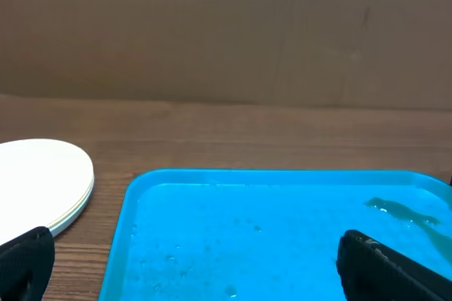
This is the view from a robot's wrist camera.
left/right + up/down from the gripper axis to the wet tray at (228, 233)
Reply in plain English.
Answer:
In the end effector's frame, pointing the fingers straight at the wet tray at (228, 233) calls for a shift of 33 millimeters to the right and 153 millimeters down.
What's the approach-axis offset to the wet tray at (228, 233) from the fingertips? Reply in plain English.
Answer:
The axial distance from the jaws to the wet tray is 163 millimeters.
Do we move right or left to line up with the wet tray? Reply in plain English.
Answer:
The wet tray lies to the gripper's right.
